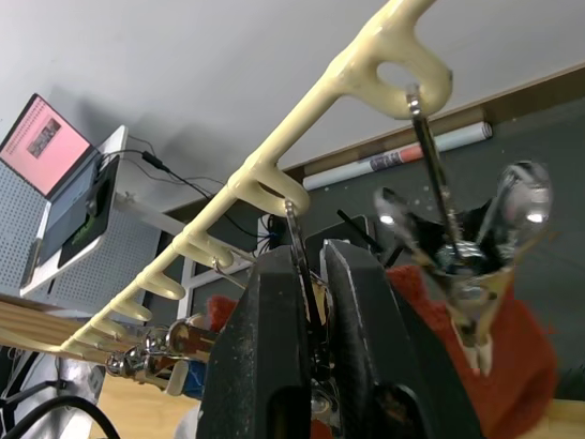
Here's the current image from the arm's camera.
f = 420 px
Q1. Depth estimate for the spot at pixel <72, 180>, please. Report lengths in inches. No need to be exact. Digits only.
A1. 50

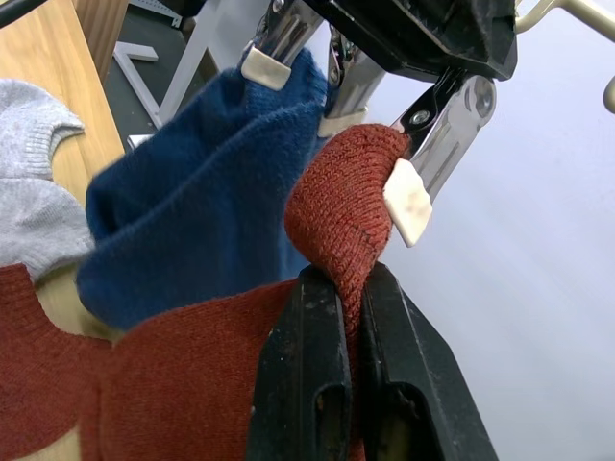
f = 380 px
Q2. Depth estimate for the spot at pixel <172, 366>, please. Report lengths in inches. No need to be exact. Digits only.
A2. 5

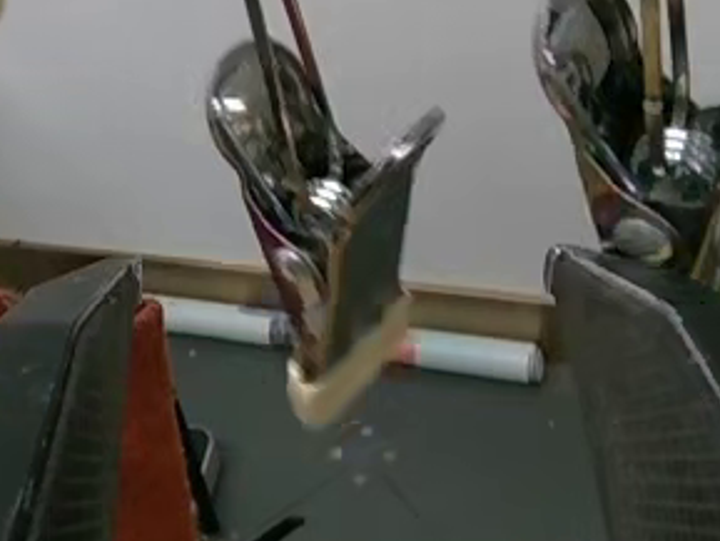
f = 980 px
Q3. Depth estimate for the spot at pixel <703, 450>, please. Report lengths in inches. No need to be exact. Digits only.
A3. 3

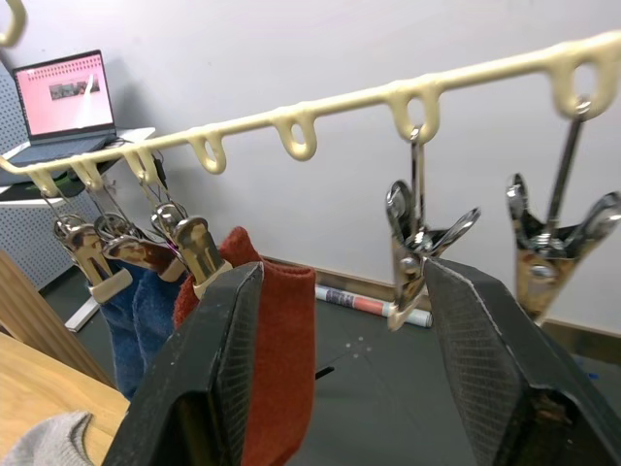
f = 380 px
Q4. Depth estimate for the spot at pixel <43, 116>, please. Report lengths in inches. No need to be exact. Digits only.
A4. 46

